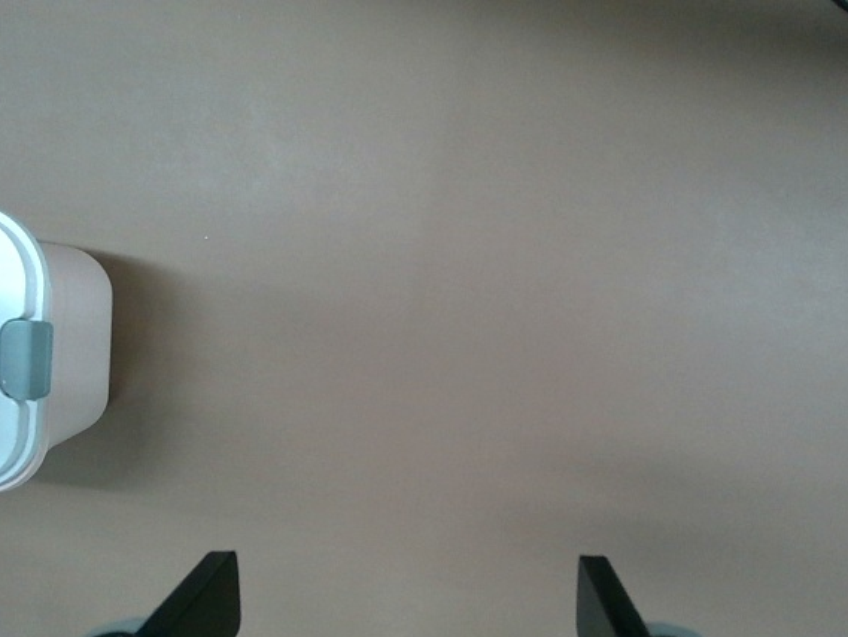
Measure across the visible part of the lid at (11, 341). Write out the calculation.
Actual span ≈ 22.3 cm
Opposite edges: (11, 220), (11, 485)
Apparent span = 485 − 220 = 265 px
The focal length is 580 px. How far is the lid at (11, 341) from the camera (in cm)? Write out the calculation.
Distance = focal length × actual span ÷ apparent span = 580 × 22.3 ÷ 265 = 48.8 cm
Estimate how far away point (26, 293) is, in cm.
46.1
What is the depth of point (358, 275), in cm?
60.8
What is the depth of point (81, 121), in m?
0.59
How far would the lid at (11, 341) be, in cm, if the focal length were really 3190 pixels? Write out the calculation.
Distance = focal length × actual span ÷ apparent span = 3190 × 22.3 ÷ 265 = 268.4 cm
